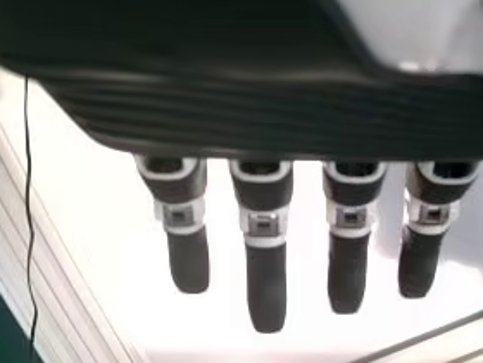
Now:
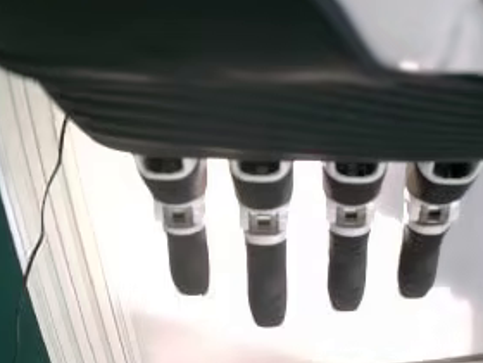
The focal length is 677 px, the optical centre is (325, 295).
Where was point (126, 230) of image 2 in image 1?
[121, 276]
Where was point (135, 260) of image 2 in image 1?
[138, 302]
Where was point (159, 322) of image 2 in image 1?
[179, 357]
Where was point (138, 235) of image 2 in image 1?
[134, 278]
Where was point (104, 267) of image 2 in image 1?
[109, 317]
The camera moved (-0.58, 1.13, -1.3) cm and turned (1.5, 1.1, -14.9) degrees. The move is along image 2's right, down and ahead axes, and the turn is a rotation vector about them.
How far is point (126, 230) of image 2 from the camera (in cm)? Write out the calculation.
Match in image 1: (121, 276)
Lens distortion: too large to triangulate
Estimated depth: about 70.8 cm
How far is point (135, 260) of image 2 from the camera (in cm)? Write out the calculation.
Match in image 1: (138, 302)
Lens distortion: small
Corrected for the turn = (138, 302) rotated by (-1.5, -1.1, 14.9) degrees = (126, 269)
Disparity in x = 126 - 135 = -9 px, too small to triangulate
Estimated depth: about 72.4 cm
